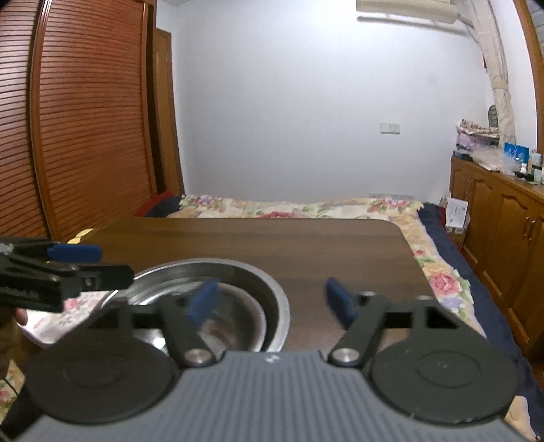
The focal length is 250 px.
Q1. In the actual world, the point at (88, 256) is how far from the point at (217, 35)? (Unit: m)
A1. Approx. 2.448 m

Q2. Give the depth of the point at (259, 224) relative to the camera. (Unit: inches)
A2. Approx. 19.3 in

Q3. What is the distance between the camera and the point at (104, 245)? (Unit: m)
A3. Approx. 0.447 m

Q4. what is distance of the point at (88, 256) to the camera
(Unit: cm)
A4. Approx. 17.6 cm

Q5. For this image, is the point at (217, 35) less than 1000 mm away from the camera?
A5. No

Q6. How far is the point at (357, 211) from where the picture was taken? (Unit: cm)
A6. Approx. 125.0 cm

